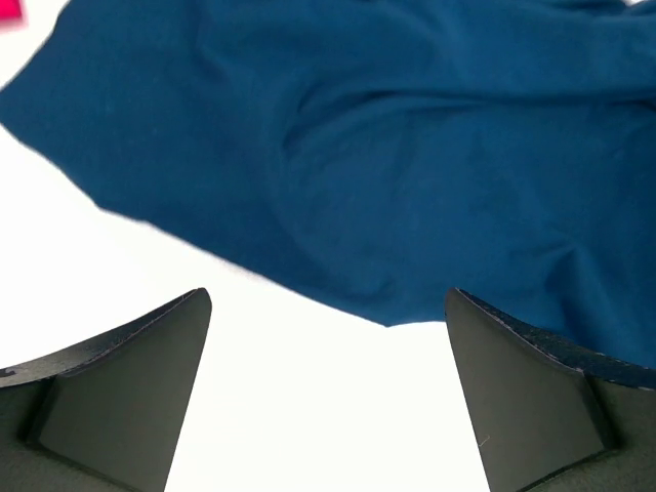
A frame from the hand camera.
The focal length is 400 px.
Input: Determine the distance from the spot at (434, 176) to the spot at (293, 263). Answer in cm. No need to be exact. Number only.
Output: 12
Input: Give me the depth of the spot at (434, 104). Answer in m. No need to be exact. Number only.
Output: 0.29
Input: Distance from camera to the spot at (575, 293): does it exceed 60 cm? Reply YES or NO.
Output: NO.
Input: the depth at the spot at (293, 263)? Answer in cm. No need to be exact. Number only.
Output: 27
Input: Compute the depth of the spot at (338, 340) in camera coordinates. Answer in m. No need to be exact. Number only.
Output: 0.27
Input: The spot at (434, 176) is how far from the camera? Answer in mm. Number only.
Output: 284
